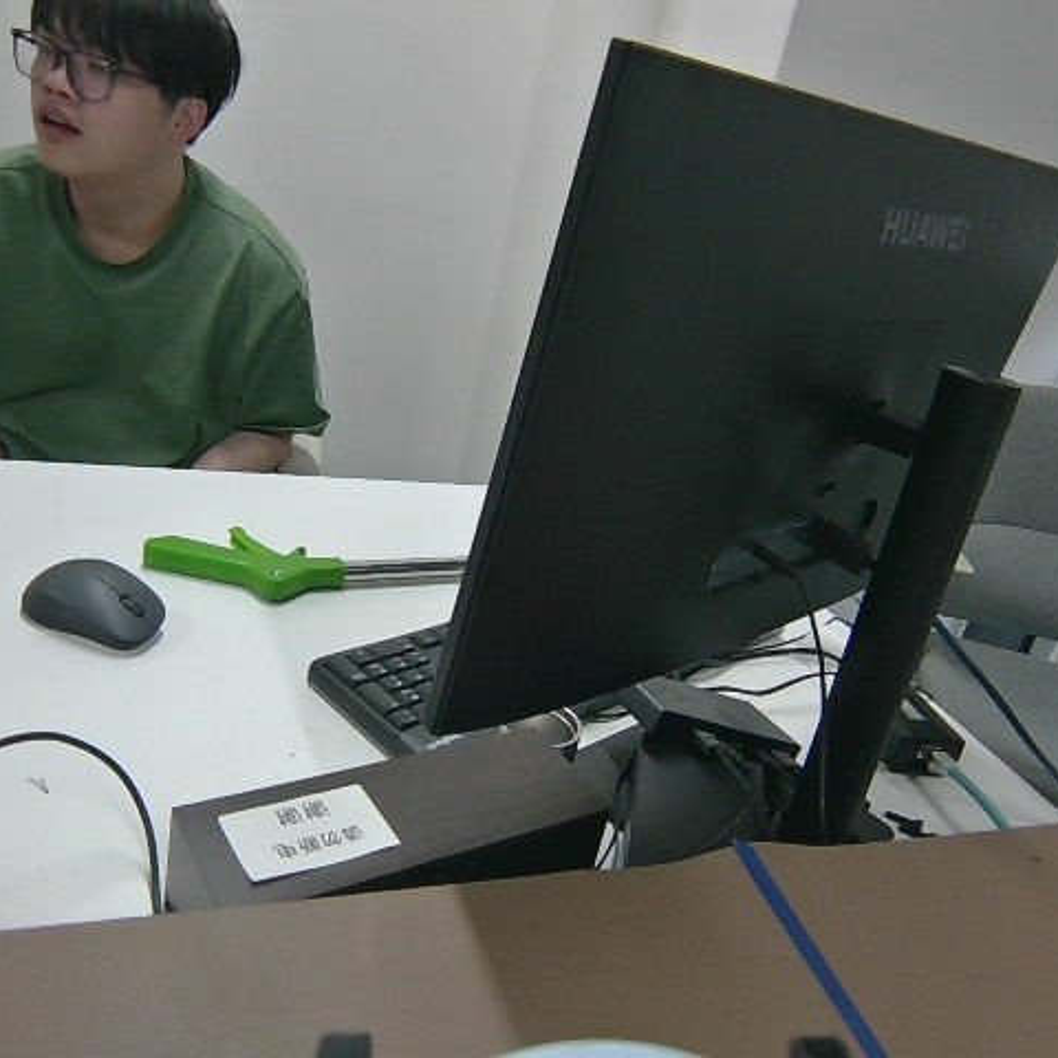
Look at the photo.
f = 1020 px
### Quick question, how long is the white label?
77 mm

